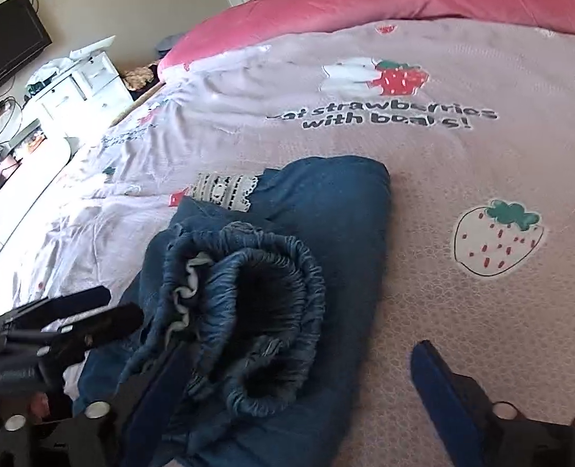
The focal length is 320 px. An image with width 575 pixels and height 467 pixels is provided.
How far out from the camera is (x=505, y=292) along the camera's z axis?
13.7cm

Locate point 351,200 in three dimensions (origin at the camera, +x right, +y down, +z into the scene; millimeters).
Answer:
(37, -20, 184)

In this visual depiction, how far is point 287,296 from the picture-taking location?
14.0cm

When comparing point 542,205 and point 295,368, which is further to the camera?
point 542,205

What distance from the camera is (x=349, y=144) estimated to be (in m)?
0.286

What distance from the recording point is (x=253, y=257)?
5.46 inches

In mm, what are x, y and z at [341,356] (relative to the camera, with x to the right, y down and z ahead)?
(24, 55, 136)

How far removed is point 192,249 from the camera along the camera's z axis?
0.158 meters

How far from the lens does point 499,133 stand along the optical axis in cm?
22.5

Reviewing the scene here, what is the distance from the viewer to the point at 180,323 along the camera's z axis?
0.142 m

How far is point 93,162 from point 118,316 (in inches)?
25.14

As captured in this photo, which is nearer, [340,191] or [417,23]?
[340,191]

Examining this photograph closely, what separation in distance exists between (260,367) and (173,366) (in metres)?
0.044

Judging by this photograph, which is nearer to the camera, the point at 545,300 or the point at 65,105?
the point at 545,300

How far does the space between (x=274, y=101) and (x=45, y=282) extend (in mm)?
420

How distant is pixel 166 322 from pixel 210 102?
50.2 centimetres

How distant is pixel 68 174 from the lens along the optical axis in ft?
2.187
